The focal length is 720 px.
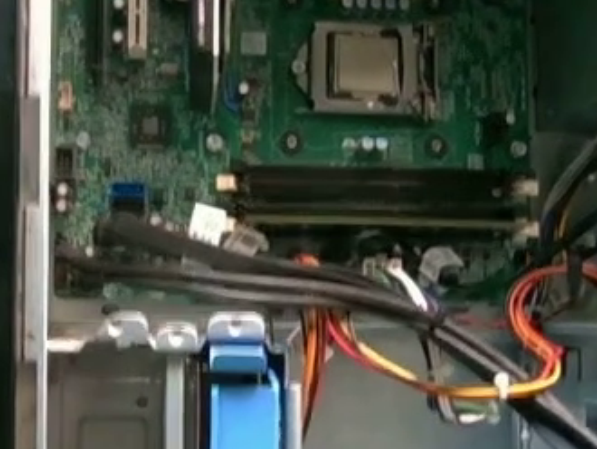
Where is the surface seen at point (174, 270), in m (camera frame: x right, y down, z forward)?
(-0.050, 0.019, 0.286)

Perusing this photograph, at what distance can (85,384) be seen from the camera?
0.349m

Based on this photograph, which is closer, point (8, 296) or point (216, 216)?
point (8, 296)

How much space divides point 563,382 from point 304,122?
0.584 ft

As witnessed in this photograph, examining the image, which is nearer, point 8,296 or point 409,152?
point 8,296

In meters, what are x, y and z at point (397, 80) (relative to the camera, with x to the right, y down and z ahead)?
(0.048, -0.072, 0.383)

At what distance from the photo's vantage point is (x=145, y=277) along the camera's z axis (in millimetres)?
289

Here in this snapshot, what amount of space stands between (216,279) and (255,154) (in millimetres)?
102

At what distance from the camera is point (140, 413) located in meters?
0.351

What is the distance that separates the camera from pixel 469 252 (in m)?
0.381

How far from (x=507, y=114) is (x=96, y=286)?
0.223 metres

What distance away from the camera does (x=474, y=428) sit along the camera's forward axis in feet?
1.271

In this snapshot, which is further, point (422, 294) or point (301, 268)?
point (422, 294)

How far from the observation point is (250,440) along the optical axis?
0.210 metres

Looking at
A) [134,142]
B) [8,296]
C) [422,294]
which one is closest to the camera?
[8,296]

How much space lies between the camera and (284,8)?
1.253ft

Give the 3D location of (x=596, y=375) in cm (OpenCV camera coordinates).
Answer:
(13.1, 6.8, 33.1)

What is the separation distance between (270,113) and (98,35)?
0.093 metres

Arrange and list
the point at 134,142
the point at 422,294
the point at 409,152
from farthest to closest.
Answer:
the point at 409,152 > the point at 134,142 > the point at 422,294

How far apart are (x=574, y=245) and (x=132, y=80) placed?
0.789 ft

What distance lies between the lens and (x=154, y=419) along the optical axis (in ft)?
1.155

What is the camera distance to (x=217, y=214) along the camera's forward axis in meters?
0.293

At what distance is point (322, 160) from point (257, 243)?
3.47 inches
